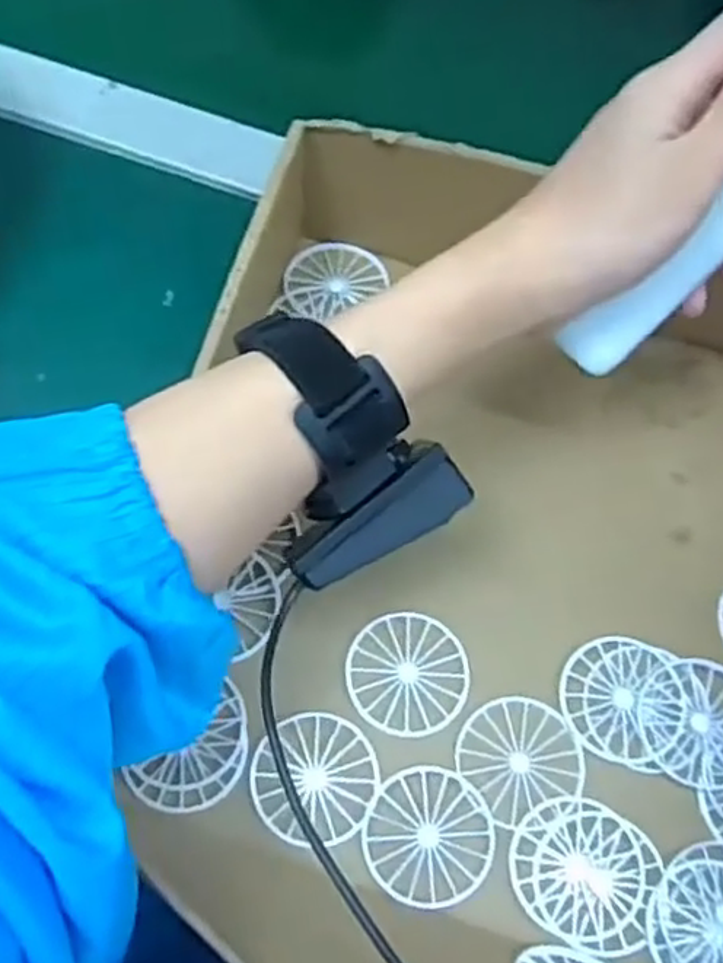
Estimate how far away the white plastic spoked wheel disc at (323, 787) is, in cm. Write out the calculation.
Opposite edges: (306, 712), (306, 847)
Actual span ≈ 5.3 cm
Apparent span = 847 - 712 = 135 px
Focal length ≈ 930 px
Distance = focal length * actual span / apparent span = 930 * 5.3 / 135 = 36.5 cm
